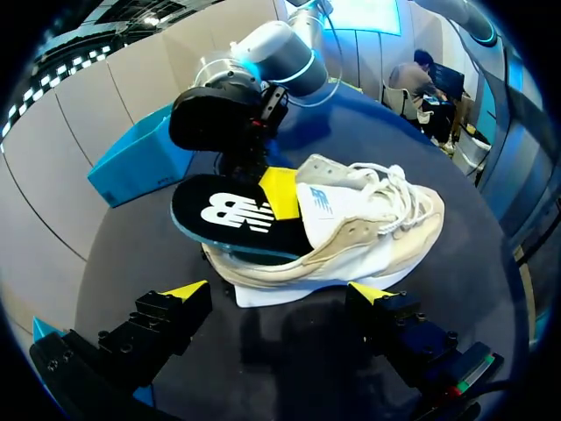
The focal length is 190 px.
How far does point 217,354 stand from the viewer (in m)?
0.159

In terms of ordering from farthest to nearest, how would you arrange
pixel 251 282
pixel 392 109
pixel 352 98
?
pixel 392 109 → pixel 352 98 → pixel 251 282

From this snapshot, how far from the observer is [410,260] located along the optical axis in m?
0.150

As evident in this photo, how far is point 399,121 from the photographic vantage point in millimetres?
420

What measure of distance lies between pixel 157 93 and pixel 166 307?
277.5cm

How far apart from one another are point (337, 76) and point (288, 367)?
2270 millimetres

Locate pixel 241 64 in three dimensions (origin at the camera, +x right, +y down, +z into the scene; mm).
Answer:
(-54, -220, 201)

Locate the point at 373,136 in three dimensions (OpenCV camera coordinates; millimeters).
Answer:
(229, -189, 376)

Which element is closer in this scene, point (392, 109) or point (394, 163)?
point (394, 163)

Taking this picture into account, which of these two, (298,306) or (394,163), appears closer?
(298,306)

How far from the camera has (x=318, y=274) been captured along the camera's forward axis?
133mm

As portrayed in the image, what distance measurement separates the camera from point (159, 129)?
0.300 metres

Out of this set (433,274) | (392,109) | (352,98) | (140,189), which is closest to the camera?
(433,274)

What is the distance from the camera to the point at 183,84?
71.51 inches

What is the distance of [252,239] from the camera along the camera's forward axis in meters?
0.116

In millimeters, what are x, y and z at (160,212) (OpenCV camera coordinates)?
(-245, -5, 330)

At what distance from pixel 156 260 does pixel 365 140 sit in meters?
0.483

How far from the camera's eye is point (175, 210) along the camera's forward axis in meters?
0.099

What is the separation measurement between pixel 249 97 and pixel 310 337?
10.52 inches

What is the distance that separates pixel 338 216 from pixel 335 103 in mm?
584

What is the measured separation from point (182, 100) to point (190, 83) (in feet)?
8.542

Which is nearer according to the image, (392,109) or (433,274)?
(433,274)

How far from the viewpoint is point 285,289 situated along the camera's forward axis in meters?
0.170
